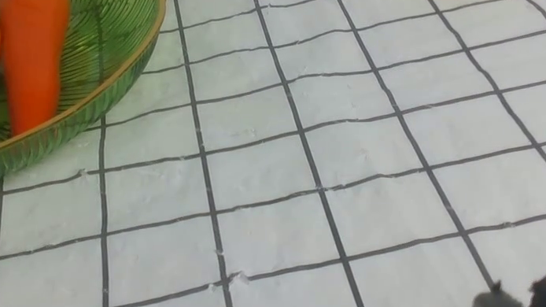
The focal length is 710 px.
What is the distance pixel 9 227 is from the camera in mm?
311

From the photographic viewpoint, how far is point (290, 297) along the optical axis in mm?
266

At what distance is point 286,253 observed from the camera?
0.283 meters

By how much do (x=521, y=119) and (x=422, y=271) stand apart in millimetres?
99

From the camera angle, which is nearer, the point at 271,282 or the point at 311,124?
the point at 271,282

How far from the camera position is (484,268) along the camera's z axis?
267 millimetres

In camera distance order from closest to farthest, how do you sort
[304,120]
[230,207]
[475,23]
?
[230,207] < [304,120] < [475,23]

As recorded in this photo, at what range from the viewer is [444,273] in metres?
0.267

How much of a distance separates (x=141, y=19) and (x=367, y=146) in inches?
6.26

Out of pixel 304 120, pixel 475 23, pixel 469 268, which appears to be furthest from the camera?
pixel 475 23

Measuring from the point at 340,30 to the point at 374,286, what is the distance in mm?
178

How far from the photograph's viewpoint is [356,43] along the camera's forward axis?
0.387 metres

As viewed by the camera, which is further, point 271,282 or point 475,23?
point 475,23

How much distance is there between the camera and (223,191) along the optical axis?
313 mm

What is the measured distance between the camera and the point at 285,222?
0.295 metres

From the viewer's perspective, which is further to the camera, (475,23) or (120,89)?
(475,23)

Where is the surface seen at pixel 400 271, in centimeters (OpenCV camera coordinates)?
(4.8, 4.4, 27.0)

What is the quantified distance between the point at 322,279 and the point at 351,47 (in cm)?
15.6

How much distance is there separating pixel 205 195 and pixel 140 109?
3.05 inches

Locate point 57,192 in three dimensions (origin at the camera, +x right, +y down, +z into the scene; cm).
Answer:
(-9.9, 1.8, 32.4)

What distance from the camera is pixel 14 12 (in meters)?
0.373

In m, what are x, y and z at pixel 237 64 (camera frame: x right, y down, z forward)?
(-0.019, -0.048, 0.385)

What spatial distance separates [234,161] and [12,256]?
105 mm
